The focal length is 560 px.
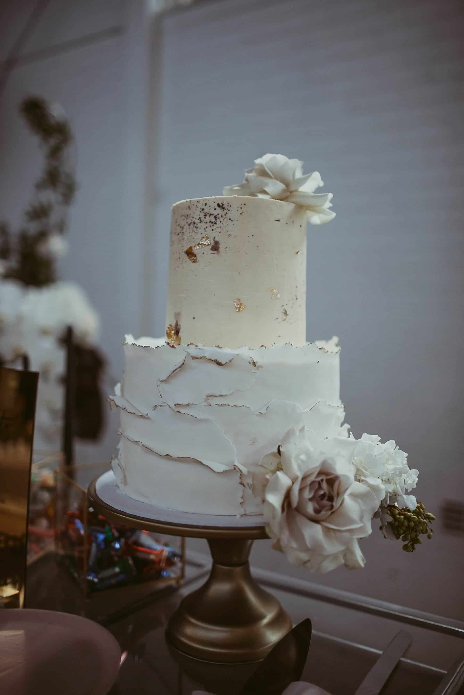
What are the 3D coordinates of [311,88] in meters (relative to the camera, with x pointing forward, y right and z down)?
(1.64, 0.23, -0.76)

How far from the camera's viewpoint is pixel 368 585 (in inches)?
59.4

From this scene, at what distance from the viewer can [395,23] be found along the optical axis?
1.51 meters

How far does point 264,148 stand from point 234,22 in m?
0.43

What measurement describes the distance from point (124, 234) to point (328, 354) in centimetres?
133

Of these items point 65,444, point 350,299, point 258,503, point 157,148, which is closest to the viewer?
point 258,503

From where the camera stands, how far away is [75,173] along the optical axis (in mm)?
2139

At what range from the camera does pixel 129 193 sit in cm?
199

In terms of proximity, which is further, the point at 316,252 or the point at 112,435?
the point at 112,435

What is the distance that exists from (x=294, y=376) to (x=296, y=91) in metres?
1.18

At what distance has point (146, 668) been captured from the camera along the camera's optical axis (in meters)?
0.80

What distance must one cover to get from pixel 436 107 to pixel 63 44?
4.89 feet

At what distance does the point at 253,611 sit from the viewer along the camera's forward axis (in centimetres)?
88

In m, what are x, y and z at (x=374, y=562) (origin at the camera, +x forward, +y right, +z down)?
(1.54, 0.39, 0.59)

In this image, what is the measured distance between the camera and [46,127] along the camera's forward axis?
207 cm

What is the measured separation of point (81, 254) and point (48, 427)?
68 centimetres

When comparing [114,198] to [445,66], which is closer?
[445,66]

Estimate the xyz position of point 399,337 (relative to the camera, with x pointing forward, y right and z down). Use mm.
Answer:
(1521, 451, -27)

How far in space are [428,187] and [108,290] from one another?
3.81 feet

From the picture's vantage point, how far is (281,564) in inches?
63.5

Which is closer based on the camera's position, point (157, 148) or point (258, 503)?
point (258, 503)

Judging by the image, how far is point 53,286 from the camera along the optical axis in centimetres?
199

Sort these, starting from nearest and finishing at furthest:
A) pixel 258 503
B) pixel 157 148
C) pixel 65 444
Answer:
pixel 258 503, pixel 65 444, pixel 157 148
